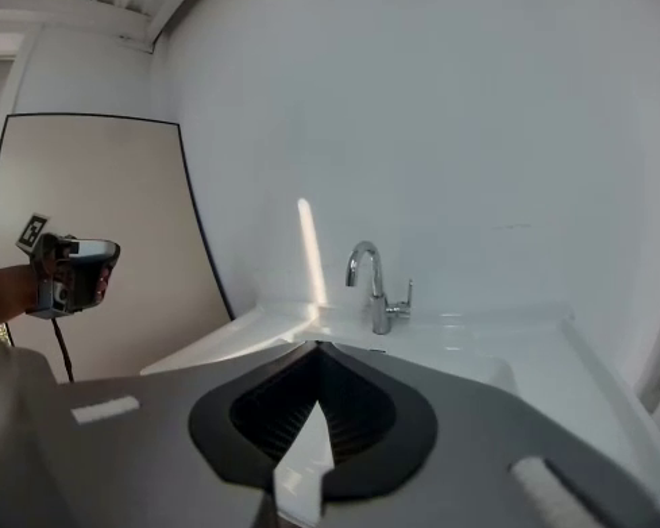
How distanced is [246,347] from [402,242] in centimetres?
54.3

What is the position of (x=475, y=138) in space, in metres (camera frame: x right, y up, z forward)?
(0.353, 0.292, 0.376)

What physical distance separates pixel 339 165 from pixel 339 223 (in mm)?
171

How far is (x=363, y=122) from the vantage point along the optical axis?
48.0 cm

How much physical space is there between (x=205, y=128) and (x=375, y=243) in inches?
37.24

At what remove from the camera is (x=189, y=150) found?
846 mm

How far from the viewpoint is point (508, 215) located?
39.3cm

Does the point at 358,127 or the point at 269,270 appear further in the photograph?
the point at 269,270

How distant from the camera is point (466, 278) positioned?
1.568 feet

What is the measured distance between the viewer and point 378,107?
45.1 centimetres

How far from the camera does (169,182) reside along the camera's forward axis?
792mm

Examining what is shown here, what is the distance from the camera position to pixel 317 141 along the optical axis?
1.815 feet

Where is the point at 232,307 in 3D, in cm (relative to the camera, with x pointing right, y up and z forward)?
(-48.3, -22.2, 96.0)

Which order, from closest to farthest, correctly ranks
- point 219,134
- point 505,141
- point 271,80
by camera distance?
point 505,141 < point 271,80 < point 219,134

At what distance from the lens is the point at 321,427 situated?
1.016 ft

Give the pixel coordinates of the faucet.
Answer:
(373, 285)

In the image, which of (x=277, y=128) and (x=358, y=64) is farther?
(x=277, y=128)

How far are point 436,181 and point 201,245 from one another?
1.021 meters
